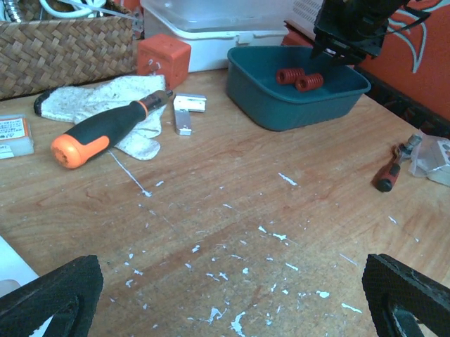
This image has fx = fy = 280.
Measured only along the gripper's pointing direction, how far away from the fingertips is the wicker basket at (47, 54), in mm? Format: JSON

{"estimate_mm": 274}

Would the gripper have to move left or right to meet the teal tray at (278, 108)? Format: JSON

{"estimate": "right"}

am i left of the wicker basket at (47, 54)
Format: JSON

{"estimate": false}

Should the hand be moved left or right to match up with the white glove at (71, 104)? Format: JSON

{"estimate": "left"}

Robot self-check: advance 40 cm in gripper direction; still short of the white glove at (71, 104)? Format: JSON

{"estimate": false}

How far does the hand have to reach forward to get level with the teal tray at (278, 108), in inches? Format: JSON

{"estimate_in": 12.1}

